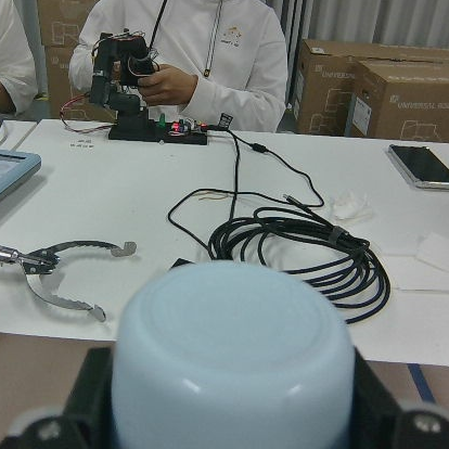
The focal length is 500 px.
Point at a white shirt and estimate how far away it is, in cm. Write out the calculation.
Pixel: (244, 86)
Opposite edges: (86, 21), (287, 73)
Span in the image = sqrt((287 - 86)^2 + (73 - 21)^2) = 208 px
True span: about 56.7 cm
Distance from the camera = focal length * true span / span in the image = 500 * 56.7 / 208 = 136.3 cm
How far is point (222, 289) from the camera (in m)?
0.14
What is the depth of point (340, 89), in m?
2.84
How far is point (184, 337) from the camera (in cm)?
12.0
